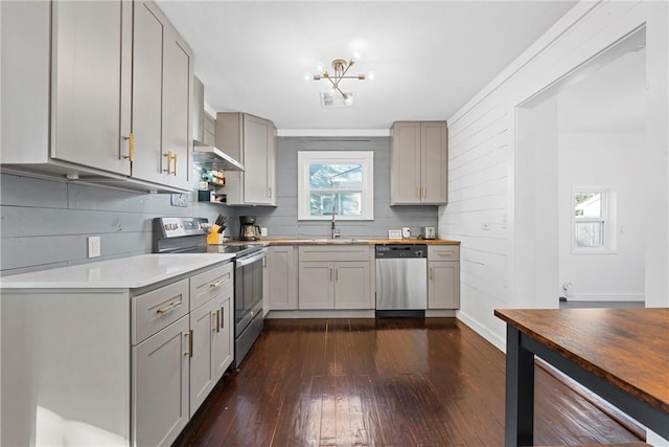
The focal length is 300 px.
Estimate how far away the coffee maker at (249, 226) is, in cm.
418.0
